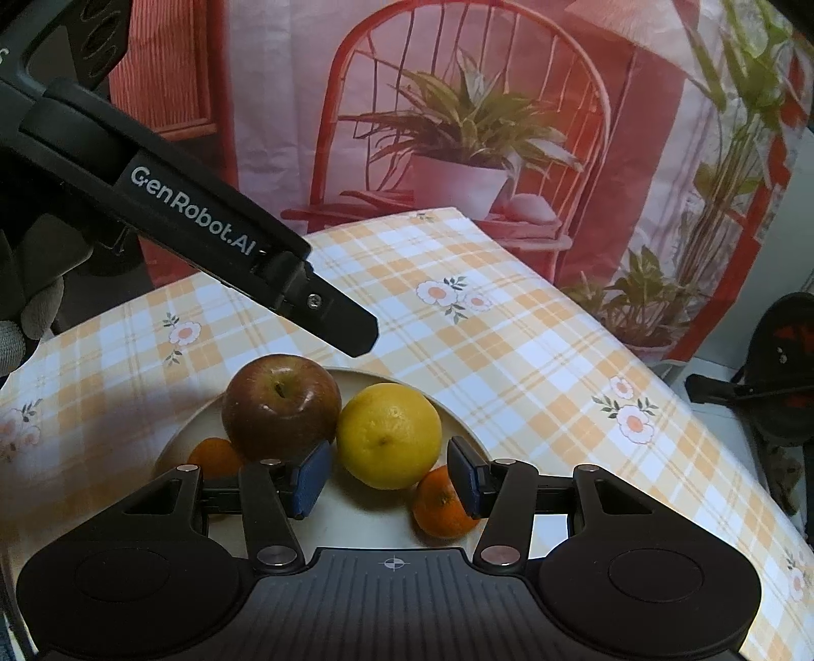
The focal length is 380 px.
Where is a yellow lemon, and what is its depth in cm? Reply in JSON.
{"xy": [388, 430], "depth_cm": 17.6}
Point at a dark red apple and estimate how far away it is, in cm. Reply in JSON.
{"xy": [281, 402], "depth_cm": 18.4}
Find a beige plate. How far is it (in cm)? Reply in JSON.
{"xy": [351, 515], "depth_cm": 19.8}
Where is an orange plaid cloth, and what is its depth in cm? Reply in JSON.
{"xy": [476, 331], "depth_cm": 31.9}
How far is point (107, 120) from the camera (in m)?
0.049
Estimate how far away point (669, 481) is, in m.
0.224
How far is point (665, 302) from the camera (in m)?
0.625
